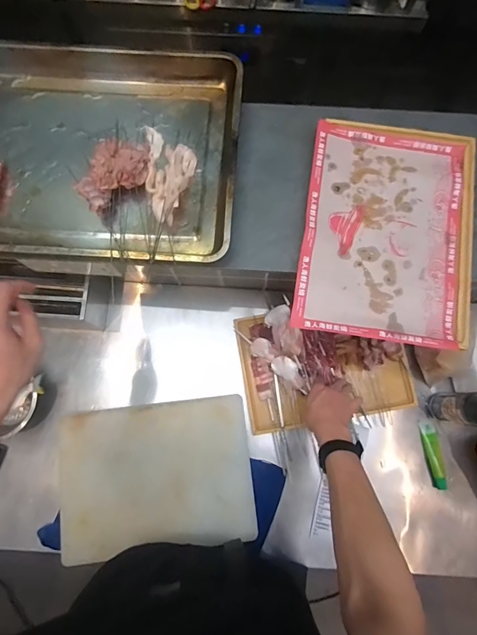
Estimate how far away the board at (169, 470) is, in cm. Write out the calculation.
Edges: (57, 491), (250, 469)
Real span ≈ 40.6 cm
Apparent span = √((250 − 57)² + (491 − 469)²) = 194 px
Focal length ≈ 360 px
Depth = focal length × real span ÷ apparent span = 360 × 40.6 ÷ 194 = 75.3 cm
